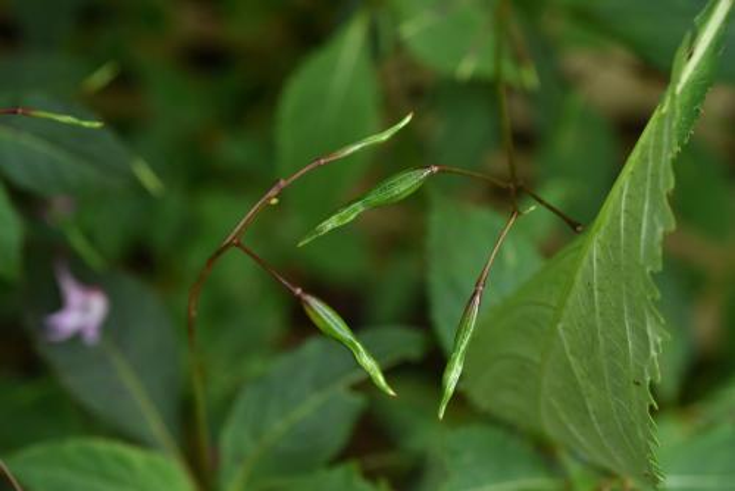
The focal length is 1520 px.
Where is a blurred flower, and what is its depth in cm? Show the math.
Pixel: (77, 310)
Edge pixels: (65, 263), (84, 343)
Apparent span = √((84 - 65)² + (343 - 263)²) = 82 px
Actual span ≈ 1.5 cm
Depth = focal length × actual span / apparent span = 1520 × 1.5 / 82 = 27.8 cm
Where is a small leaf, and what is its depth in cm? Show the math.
Pixel: (328, 115)
Edge pixels: (302, 216), (355, 16)
Apparent span = √((355 - 302)² + (216 - 16)²) = 207 px
Actual span ≈ 4.0 cm
Depth = focal length × actual span / apparent span = 1520 × 4.0 / 207 = 29.4 cm
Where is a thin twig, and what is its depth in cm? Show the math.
Pixel: (205, 277)
Edge pixels: (205, 485), (316, 159)
Apparent span = √((316 - 205)² + (485 - 159)²) = 344 px
Actual span ≈ 4.6 cm
Depth = focal length × actual span / apparent span = 1520 × 4.6 / 344 = 20.3 cm
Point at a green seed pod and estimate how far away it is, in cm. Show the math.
Pixel: (374, 200)
Edge pixels: (299, 243), (435, 168)
Apparent span = √((435 - 299)² + (243 - 168)²) = 155 px
Actual span ≈ 2.0 cm
Depth = focal length × actual span / apparent span = 1520 × 2.0 / 155 = 19.6 cm
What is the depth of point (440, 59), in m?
0.289
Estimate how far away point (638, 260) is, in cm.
18.5
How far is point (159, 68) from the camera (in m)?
0.354
